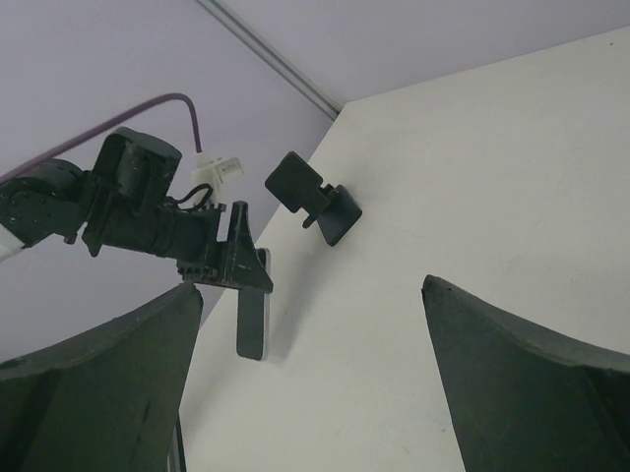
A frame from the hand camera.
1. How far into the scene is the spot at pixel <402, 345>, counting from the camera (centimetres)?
36.4 cm
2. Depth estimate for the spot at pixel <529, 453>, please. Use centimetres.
7.8 cm
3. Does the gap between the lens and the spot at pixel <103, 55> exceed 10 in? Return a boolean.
true
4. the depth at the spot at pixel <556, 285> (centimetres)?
28.0 cm
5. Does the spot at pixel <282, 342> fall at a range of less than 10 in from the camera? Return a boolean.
false
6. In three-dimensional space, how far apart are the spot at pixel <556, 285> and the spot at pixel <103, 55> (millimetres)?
822 mm
